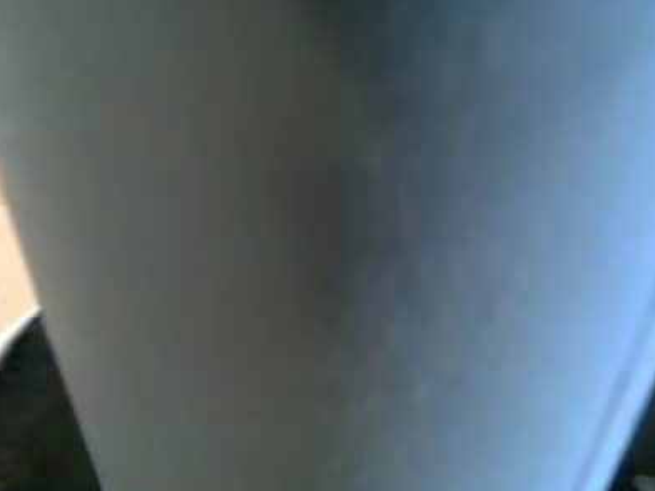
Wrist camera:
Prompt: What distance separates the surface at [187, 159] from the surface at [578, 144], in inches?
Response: 1.0in

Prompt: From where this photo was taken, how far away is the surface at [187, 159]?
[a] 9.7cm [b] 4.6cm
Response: b

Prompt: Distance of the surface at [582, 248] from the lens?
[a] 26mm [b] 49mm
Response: b

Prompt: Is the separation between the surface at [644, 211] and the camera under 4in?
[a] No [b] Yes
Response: b

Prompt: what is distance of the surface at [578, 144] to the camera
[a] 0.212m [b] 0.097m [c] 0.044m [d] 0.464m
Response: c

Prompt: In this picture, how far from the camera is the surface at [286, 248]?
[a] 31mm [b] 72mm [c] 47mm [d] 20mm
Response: c

